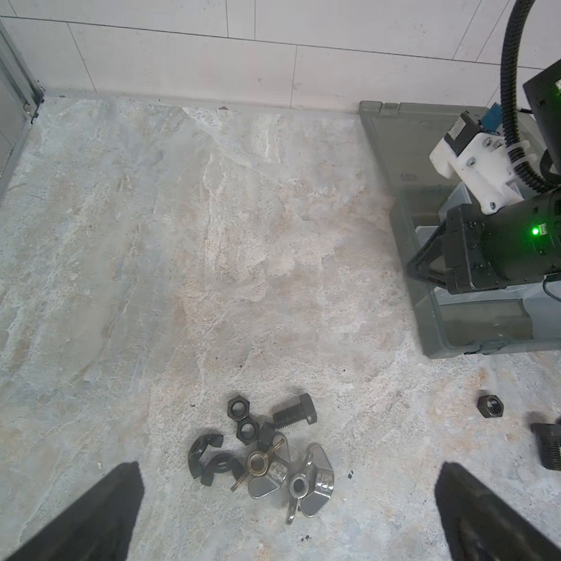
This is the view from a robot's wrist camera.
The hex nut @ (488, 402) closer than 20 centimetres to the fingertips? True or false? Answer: False
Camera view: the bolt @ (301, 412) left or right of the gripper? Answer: Right
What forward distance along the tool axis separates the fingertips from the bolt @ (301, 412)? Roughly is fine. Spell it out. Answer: Sixteen centimetres
